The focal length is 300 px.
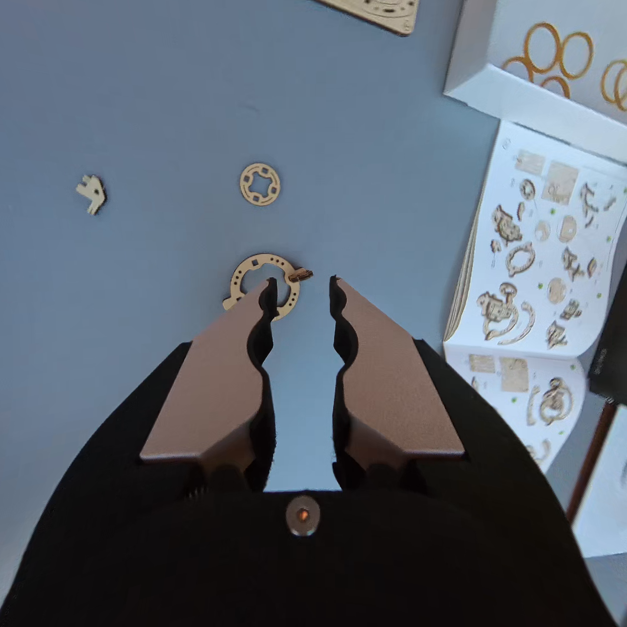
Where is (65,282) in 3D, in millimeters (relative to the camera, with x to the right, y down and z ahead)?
(-127, -16, 150)

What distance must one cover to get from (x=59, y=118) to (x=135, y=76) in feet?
0.131

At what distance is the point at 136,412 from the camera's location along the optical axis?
7.2 centimetres

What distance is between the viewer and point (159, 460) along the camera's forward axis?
0.063m

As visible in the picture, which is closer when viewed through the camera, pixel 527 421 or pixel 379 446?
pixel 379 446

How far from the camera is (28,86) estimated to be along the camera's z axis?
0.423 feet

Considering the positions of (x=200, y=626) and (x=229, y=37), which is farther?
(x=229, y=37)

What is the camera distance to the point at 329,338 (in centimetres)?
19.8

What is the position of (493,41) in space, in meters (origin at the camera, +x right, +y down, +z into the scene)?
(0.111, -0.167, 0.182)

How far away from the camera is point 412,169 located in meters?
0.187

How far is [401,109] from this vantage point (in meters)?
0.177

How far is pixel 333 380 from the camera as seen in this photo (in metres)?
0.207

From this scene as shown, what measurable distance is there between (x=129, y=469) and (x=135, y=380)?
0.128 meters

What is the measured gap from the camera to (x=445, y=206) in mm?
200

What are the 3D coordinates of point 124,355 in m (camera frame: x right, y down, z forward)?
(-0.106, 0.024, 0.166)

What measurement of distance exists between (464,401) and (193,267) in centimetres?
14.6

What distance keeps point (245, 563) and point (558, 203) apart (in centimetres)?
28.6

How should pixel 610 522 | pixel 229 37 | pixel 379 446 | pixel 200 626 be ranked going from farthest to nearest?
pixel 610 522 → pixel 229 37 → pixel 379 446 → pixel 200 626

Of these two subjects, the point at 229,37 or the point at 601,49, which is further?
the point at 601,49

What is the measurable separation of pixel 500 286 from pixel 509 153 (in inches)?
3.53

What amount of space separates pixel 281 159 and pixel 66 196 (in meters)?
0.109

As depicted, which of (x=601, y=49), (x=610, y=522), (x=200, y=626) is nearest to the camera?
(x=200, y=626)

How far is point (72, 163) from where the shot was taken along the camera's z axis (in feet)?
0.459
